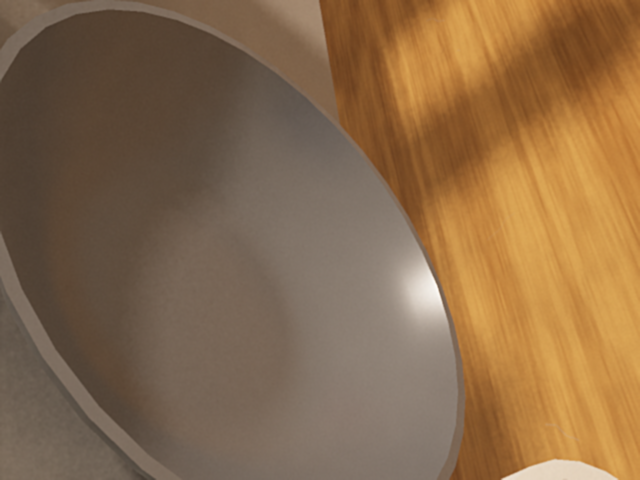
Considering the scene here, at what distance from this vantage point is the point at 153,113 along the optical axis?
0.733ft

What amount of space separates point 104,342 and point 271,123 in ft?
0.30

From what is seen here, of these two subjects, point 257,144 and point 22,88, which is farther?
point 257,144

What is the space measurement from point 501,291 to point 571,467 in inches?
15.43

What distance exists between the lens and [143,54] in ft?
0.71

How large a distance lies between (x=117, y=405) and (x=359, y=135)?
0.53 meters

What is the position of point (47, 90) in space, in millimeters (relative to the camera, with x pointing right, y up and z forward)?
(-62, 34, 188)

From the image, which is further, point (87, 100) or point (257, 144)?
point (257, 144)

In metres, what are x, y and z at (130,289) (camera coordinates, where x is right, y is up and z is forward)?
(-0.045, -0.012, 0.195)

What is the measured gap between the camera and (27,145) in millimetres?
180

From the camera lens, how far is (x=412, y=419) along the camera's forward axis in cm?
21.6

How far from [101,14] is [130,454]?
0.11 meters

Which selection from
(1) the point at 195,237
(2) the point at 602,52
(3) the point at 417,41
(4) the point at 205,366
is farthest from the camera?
(3) the point at 417,41

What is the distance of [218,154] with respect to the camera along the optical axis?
239 millimetres

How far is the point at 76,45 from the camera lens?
0.637 ft

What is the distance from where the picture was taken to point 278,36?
1.077ft

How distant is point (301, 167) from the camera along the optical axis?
0.822 feet
